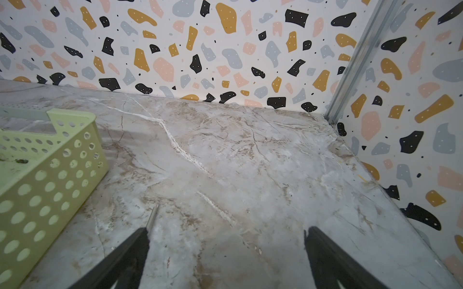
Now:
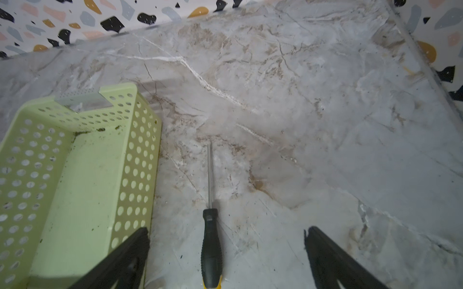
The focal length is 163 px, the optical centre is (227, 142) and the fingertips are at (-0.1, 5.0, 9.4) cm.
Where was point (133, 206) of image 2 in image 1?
out of view
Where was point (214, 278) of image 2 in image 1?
out of view
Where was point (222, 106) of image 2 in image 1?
[187, 169]
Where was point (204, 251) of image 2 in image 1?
out of view
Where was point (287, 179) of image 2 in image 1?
[247, 278]
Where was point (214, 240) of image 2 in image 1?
out of view
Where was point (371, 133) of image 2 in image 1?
[342, 231]
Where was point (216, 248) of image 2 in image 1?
out of view
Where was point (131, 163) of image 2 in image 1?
[21, 200]
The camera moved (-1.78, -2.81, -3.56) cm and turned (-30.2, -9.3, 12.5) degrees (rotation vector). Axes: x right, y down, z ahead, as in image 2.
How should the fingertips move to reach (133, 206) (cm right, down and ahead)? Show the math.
In image 1: out of view, so can't triangulate
Depth ≈ 20.2 cm
Right of the camera ≈ -11.7 cm
Down from the camera ≈ 7.4 cm
Offset = (right, down, depth) - fingertips = (-11.7, 7.4, 20.2) - (-0.1, 5.0, 9.4) = (-11.6, 2.4, 10.8) cm
Between the fingers? no
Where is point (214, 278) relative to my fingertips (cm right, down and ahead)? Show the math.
In image 1: out of view, so can't triangulate
Depth ≈ 18.3 cm
Right of the camera ≈ -1.5 cm
Down from the camera ≈ 14.3 cm
Offset = (right, down, depth) - fingertips = (-1.5, 14.3, 18.3) - (-0.1, 5.0, 9.4) = (-1.4, 9.3, 8.9) cm
Between the fingers? no
